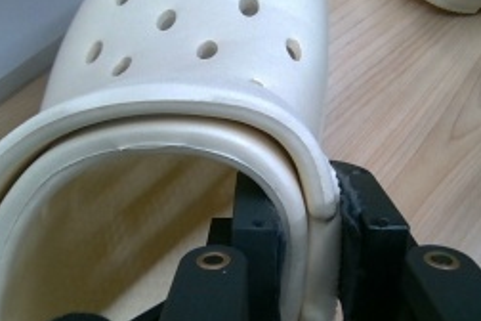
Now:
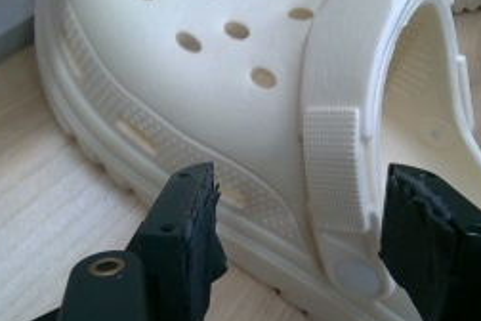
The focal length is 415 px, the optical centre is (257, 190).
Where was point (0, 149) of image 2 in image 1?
hidden
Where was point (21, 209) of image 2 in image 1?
hidden
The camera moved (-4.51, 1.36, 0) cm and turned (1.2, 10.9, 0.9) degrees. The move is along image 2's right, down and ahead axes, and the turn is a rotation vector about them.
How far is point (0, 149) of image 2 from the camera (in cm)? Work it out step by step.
Match in image 1: hidden, so can't triangulate
Estimated depth: about 16.3 cm
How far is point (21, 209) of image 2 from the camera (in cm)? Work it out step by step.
Match in image 1: hidden, so can't triangulate
Estimated depth: about 15.9 cm
